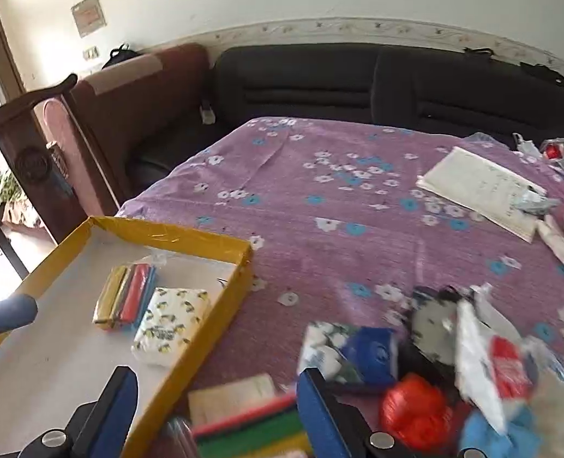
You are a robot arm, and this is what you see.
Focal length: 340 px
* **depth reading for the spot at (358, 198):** 0.4 metres
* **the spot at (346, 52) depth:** 1.4 metres
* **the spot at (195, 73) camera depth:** 1.7 metres
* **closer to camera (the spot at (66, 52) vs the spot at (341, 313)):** The spot at (341, 313)
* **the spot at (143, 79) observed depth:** 1.4 metres
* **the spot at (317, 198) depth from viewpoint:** 0.5 metres
